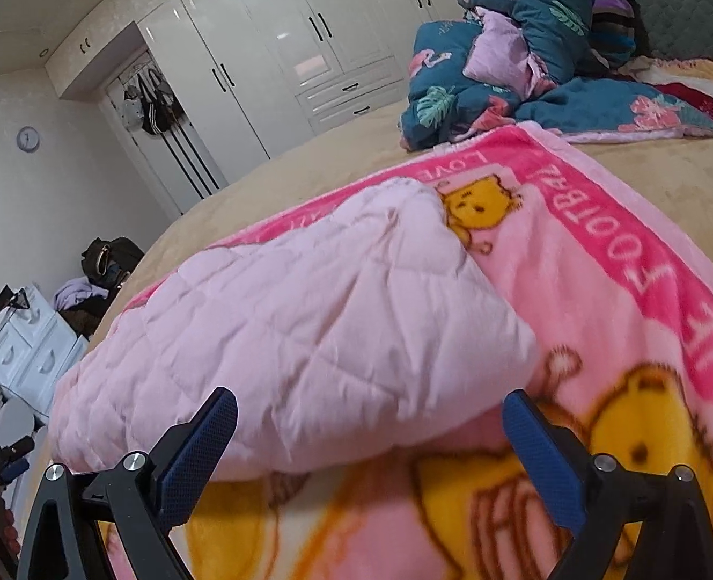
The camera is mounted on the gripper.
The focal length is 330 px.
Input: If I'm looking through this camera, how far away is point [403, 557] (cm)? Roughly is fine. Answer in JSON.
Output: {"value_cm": 15}
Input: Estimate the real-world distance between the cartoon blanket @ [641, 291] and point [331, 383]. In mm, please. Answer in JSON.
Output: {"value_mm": 258}
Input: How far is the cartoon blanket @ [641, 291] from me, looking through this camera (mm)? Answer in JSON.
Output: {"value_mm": 199}
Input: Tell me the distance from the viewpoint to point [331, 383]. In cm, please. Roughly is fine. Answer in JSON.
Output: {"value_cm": 17}
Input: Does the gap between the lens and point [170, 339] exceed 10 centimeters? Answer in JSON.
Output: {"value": true}
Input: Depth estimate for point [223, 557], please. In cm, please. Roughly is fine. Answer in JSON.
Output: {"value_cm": 18}
